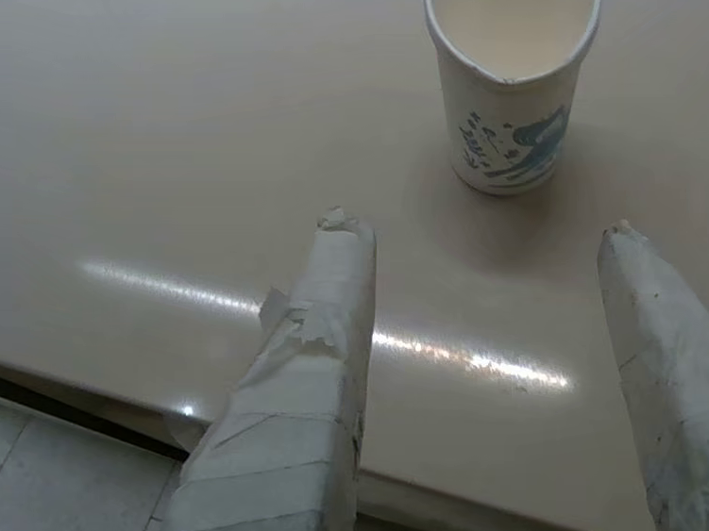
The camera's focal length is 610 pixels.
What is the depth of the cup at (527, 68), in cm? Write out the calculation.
Actual size ≈ 4.5 cm
Endpoints: (439, 68), (579, 68)
Size in pixels = 579 - 439 = 140 px
Depth = focal length · actual size / size in pixels = 610 · 4.5 / 140 = 19.6 cm
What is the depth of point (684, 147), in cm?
28.0
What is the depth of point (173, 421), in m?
0.248
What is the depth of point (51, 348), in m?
0.259
